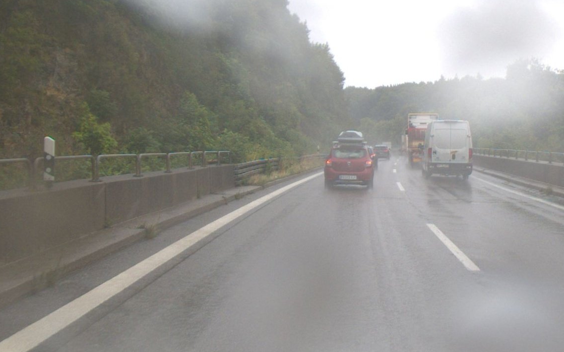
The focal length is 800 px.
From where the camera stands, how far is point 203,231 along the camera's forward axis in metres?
13.9

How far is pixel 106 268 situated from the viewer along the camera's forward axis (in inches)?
400

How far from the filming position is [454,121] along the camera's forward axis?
111 feet

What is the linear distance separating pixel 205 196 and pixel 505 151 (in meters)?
45.4

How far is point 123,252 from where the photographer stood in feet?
36.5

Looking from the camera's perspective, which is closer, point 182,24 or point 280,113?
point 182,24

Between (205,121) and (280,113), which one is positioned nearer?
(205,121)

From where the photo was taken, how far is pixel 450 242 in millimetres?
12462

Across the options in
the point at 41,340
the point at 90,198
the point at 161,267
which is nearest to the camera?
the point at 41,340

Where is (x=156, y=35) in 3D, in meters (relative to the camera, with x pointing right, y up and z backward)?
(-6.38, 6.86, -41.48)

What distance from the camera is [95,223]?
1235 cm

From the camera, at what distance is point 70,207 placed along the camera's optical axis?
11.1m

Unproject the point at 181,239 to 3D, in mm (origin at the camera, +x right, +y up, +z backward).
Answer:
(-1576, -948, -12969)

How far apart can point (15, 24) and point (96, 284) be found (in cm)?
2351

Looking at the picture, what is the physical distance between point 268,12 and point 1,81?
53021 mm

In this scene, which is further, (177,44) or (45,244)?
(177,44)

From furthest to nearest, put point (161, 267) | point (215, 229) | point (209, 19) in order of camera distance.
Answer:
point (209, 19) → point (215, 229) → point (161, 267)

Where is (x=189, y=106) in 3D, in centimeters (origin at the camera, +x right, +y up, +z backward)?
(-449, 322, -3954)

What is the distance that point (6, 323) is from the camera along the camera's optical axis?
7.05m

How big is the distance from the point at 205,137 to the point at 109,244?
2645 centimetres

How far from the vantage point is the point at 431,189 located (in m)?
33.8

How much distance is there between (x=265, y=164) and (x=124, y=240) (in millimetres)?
21649

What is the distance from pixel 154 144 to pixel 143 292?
82.5 feet
